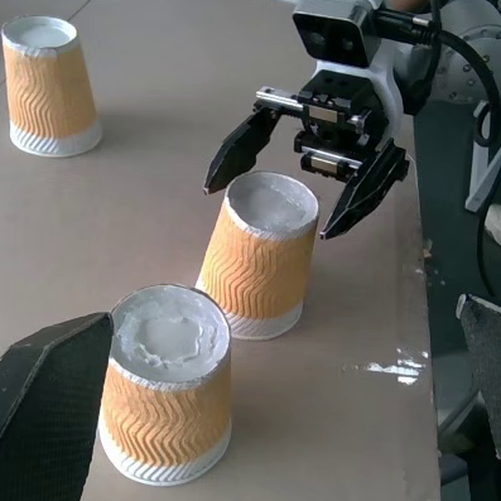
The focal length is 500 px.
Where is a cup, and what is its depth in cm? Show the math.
Pixel: (52, 106)
Opposite edges: (7, 89), (89, 82)
Apparent size = sqrt((89 - 7)^2 + (89 - 82)^2) = 82 px
Actual size ≈ 5.8 cm
Distance from the camera = focal length * actual size / apparent size = 500 * 5.8 / 82 = 35.4 cm
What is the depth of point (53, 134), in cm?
37.5
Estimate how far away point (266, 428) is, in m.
0.28
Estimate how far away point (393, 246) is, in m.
0.38
